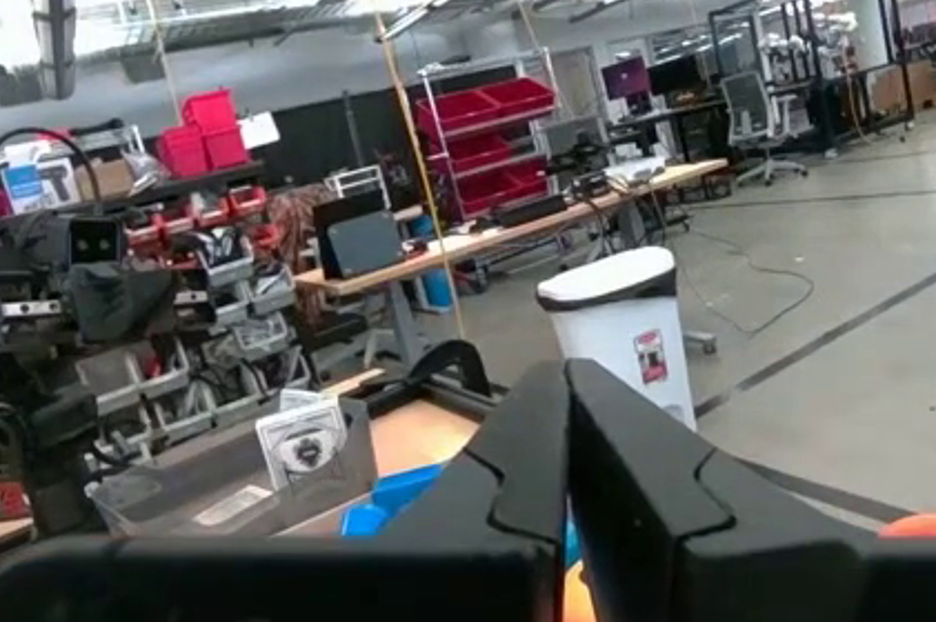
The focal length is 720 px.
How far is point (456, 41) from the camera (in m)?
5.475
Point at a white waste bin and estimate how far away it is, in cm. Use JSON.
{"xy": [610, 301], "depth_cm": 218.9}
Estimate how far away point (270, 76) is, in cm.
506.4
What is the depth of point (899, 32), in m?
5.188
